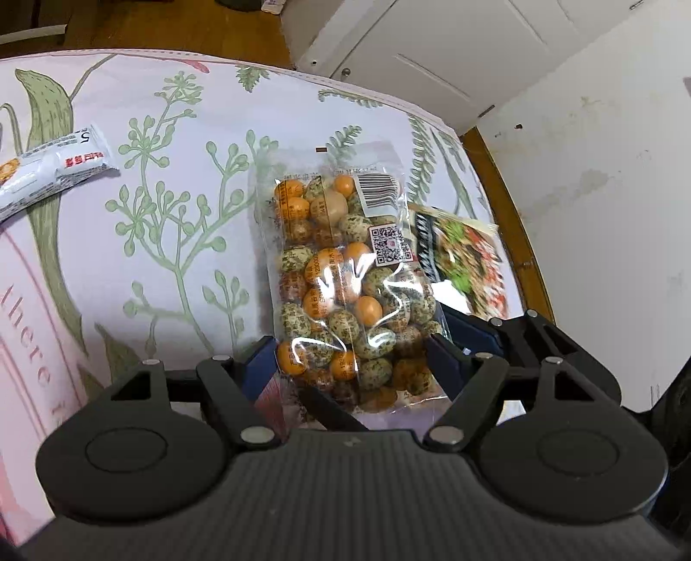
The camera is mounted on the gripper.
Which of these two is further from the camera: the spot at pixel 577,87, the spot at pixel 198,146? Format: JSON
Answer: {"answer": "spot at pixel 577,87"}
What is the depth value of the spot at pixel 191,324? (in cm) Format: JSON
Answer: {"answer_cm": 16.0}
Camera distance of the spot at pixel 337,77? (in cm) Format: JSON
Answer: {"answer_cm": 109.4}
